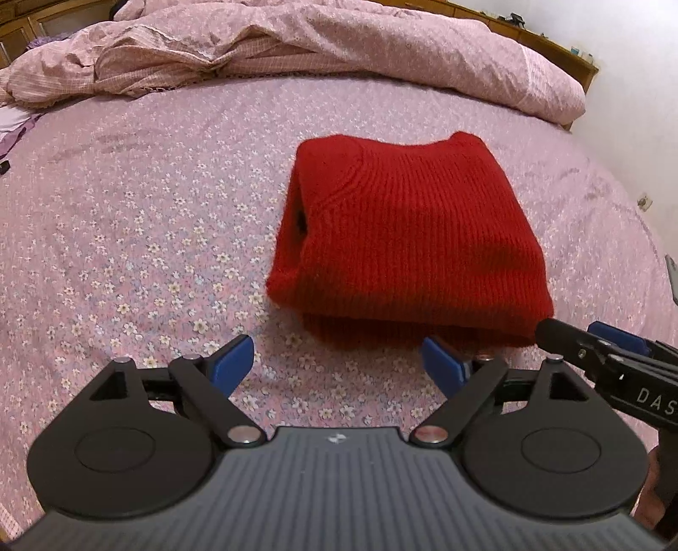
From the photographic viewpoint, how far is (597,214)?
1.343ft

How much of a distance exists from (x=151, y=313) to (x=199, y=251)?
0.07 m

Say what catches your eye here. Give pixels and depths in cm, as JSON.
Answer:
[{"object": "red knit sweater", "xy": [407, 241], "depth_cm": 19.2}, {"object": "bed", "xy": [140, 221], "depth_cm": 27.0}]

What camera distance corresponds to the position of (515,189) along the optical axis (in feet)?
1.33

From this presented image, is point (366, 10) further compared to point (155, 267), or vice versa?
point (366, 10)

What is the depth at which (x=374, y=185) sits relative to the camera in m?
0.21

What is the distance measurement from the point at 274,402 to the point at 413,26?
77.8cm

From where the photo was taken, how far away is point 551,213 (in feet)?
1.25

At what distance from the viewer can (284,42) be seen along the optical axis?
1.715ft

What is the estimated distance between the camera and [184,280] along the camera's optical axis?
23.8 centimetres

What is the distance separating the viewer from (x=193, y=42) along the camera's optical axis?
0.49m

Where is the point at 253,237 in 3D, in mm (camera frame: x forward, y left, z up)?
(280, 77, 26)

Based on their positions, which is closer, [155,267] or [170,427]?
[170,427]

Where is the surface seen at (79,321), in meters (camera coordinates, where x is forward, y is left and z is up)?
(0.188, 0.206, -0.044)

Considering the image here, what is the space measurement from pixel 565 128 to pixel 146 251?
1.12 meters

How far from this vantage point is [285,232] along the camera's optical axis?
24.7cm

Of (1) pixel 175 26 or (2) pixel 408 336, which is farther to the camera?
(1) pixel 175 26

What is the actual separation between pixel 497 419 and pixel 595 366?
0.10m
